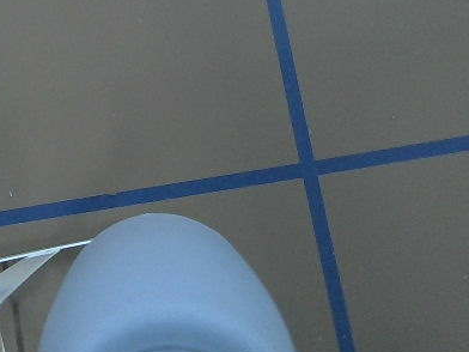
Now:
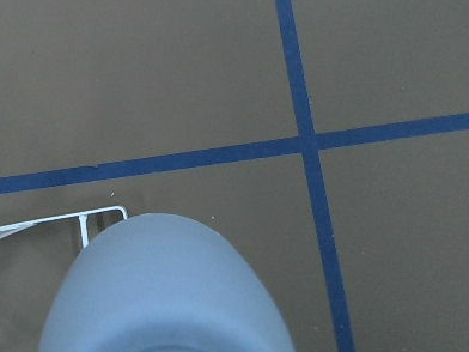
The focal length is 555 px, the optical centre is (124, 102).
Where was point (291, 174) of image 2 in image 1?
[294, 197]
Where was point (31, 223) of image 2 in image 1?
[57, 249]
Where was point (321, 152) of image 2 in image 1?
[320, 177]
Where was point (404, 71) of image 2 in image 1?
[394, 100]
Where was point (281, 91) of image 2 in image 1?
[283, 121]
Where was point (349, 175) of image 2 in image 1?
[347, 197]
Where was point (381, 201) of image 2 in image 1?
[376, 221]
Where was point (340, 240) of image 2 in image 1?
[340, 257]
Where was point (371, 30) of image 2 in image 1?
[363, 64]
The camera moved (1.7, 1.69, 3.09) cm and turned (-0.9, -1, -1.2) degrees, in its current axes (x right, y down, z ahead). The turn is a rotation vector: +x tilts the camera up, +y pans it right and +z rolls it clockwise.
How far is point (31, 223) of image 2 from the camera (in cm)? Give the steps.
In image 1: (57, 249)
Lens distortion: small
Corrected for the turn = (57, 249) rotated by (0.9, 1, 1.2) degrees = (64, 238)
Parallax in x = 64 - 31 = 33 px
Pixels from centre = 64 - 124 = -60 px
Depth = (focal length * move right - pixels from centre * move ahead) / parallax = (555 * 1.7 - (-60) * 3.09) / 33 = (943.5 - (-185.4)) / 33 = 1128.9 / 33 = 34.2 cm
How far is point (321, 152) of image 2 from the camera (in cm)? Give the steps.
In image 1: (320, 177)
Lens distortion: small
Corrected for the turn = (320, 177) rotated by (0.9, 1, 1.2) degrees = (329, 173)
Parallax in y = 173 - 152 = 21 px
Pixels from centre = 173 - 102 = 71 px
Depth = (focal length * move down - pixels from centre * move ahead) / parallax = (555 * 1.69 - 71 * 3.09) / 21 = (937.95 - 219.39) / 21 = 718.56 / 21 = 34.2 cm
